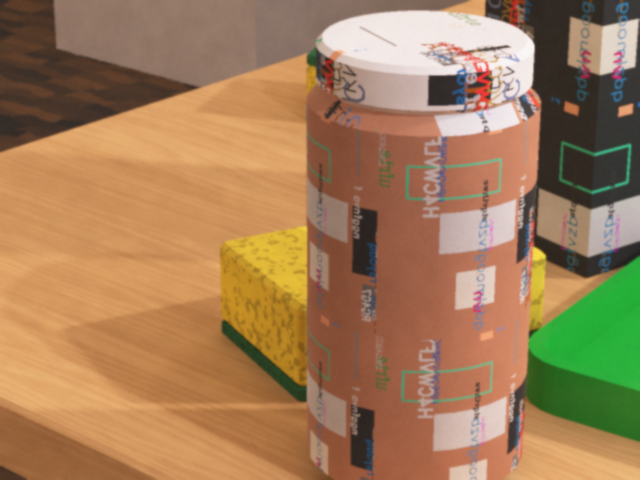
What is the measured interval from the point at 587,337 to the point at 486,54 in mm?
183

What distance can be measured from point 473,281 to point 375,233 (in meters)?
0.034

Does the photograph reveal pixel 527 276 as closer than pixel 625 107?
Yes

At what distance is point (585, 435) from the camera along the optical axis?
0.607 m

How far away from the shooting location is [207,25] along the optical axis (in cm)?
353.7

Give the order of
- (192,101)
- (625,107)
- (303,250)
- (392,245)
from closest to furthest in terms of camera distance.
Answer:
1. (392,245)
2. (303,250)
3. (625,107)
4. (192,101)

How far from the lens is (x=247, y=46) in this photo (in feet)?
11.414

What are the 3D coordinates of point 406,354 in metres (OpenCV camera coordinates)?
(0.027, 0.036, 0.536)

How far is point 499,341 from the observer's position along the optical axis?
1.785 feet

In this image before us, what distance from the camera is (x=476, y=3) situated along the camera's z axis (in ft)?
3.832

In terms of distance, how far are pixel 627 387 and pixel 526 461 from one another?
4.5 centimetres

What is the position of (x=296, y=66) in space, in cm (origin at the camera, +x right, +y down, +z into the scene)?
(-1.4, -10.4, 102.9)

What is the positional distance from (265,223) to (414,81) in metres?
0.296

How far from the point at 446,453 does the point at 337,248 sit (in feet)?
0.249

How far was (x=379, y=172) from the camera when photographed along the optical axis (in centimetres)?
51.6

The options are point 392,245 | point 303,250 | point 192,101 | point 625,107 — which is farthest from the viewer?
point 192,101

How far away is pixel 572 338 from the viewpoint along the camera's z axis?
0.653m

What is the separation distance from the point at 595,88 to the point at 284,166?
0.210 meters

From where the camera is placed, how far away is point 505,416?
21.98 inches

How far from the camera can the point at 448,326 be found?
20.98 inches

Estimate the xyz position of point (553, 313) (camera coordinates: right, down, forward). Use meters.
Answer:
(0.095, 0.030, 0.702)
